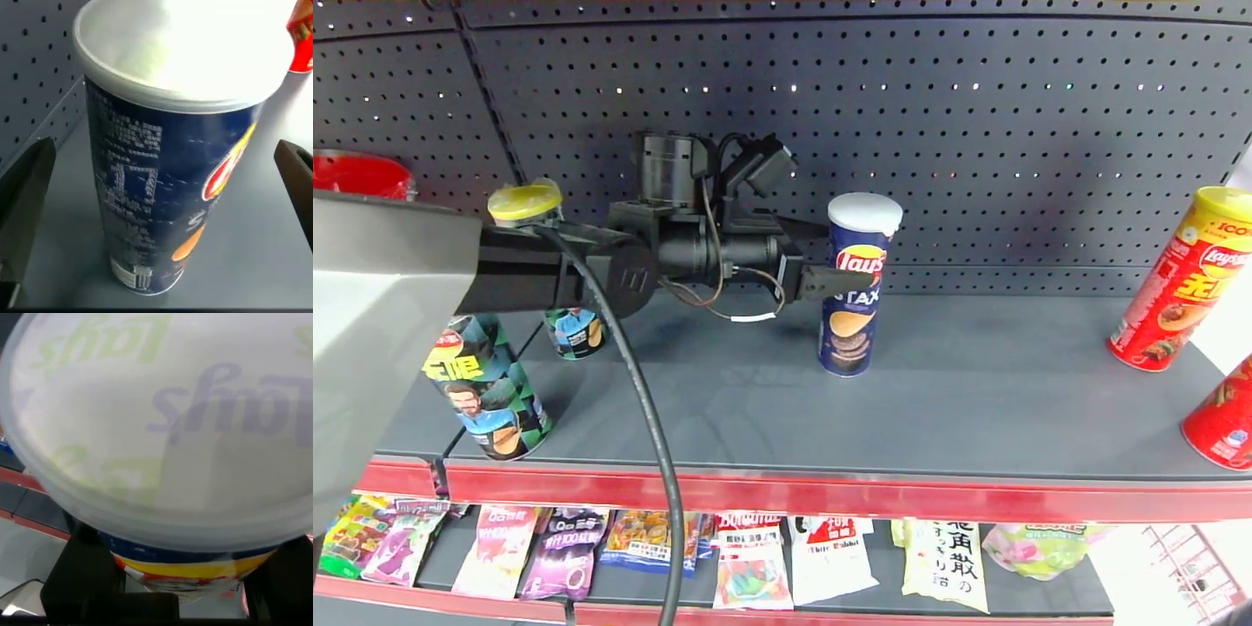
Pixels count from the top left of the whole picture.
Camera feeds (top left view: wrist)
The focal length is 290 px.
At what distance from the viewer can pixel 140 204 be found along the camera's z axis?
0.398ft

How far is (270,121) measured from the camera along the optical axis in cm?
38.1

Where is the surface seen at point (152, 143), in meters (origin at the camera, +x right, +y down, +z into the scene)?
(-0.001, -0.004, 0.092)

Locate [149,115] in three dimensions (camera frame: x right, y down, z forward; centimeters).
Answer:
(-0.2, -1.2, 8.4)

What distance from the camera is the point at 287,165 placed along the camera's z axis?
117 mm

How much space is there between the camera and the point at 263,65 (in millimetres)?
85

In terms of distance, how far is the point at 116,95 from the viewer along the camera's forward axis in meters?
0.084

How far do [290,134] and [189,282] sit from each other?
0.227 metres

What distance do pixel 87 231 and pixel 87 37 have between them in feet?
0.701

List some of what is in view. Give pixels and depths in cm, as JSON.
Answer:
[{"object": "blue chips can", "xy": [163, 182], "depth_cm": 10.7}]

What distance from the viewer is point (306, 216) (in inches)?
4.10

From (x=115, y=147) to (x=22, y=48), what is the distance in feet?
0.652

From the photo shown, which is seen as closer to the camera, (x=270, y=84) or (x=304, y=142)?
(x=270, y=84)

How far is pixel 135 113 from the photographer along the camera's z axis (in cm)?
8.5

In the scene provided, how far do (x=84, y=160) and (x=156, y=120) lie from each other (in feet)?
0.839

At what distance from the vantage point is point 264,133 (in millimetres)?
365

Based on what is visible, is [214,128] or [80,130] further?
[80,130]

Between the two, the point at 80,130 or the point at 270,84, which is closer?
the point at 270,84
